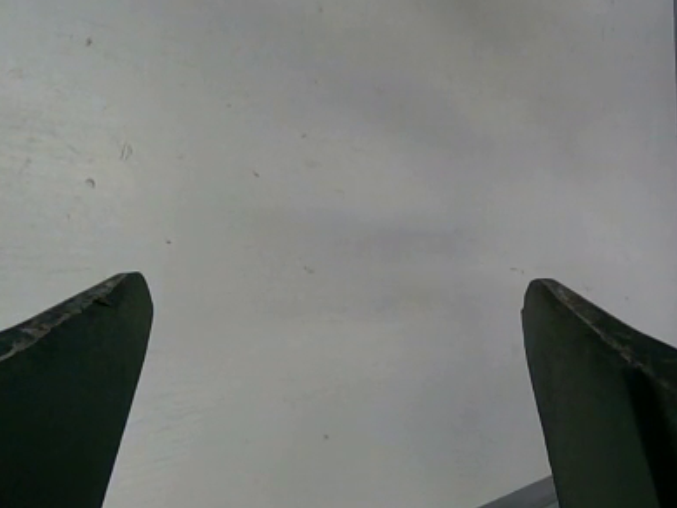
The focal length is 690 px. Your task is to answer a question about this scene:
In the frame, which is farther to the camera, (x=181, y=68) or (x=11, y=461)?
(x=181, y=68)

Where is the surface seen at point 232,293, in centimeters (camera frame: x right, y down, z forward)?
(-4.8, 1.7, 31.5)

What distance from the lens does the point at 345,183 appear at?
36.7 centimetres

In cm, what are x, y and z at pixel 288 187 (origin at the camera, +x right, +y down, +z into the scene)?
(-2.5, -3.3, 33.8)

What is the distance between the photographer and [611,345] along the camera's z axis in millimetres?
101

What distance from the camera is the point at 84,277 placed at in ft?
0.872

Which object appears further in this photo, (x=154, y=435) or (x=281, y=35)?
(x=281, y=35)

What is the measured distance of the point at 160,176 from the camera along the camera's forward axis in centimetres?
28.9

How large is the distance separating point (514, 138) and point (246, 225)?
0.250 metres

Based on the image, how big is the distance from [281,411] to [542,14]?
1.225ft

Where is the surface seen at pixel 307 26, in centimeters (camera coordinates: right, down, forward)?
(-1.6, -11.7, 34.7)

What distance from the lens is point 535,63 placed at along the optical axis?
511 mm

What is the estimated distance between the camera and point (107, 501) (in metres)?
0.273

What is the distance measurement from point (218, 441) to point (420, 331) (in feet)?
0.486

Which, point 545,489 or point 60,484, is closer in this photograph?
point 60,484

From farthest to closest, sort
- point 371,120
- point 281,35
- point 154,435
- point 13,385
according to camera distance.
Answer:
point 371,120 > point 281,35 > point 154,435 > point 13,385

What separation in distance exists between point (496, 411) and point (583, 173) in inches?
8.86

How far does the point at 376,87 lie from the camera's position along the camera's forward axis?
0.385 metres

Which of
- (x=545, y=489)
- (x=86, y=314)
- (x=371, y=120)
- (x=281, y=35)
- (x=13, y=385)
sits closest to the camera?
(x=13, y=385)

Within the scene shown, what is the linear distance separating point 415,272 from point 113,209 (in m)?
0.191

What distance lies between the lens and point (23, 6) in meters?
0.249

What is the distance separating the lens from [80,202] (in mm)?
265

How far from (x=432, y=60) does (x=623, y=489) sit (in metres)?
0.362
